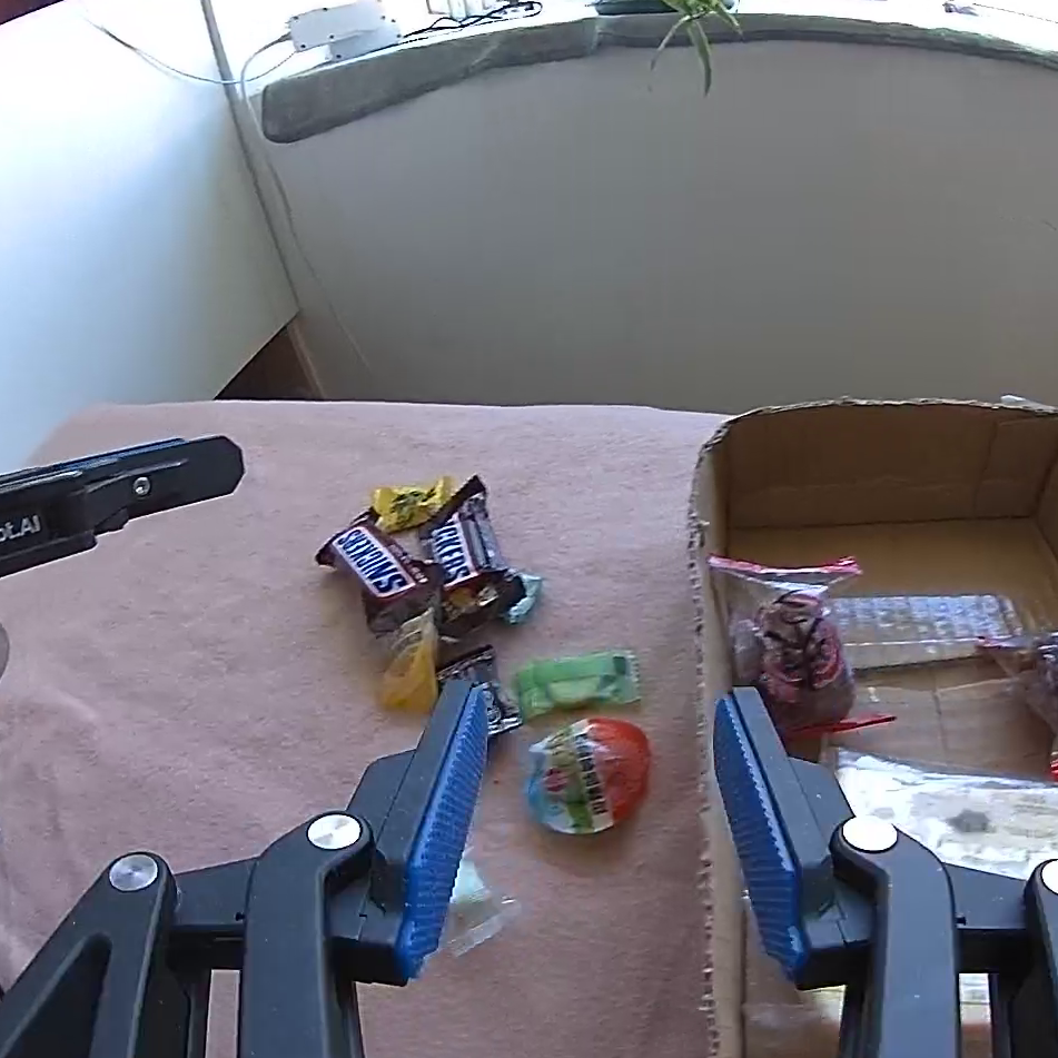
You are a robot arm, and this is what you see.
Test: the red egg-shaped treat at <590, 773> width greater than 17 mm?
yes
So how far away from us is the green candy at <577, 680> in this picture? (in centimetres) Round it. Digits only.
26
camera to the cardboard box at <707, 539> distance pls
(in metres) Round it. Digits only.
0.23
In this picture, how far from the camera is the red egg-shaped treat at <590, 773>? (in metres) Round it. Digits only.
0.22
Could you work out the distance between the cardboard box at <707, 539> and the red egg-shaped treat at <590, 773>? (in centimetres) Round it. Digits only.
9
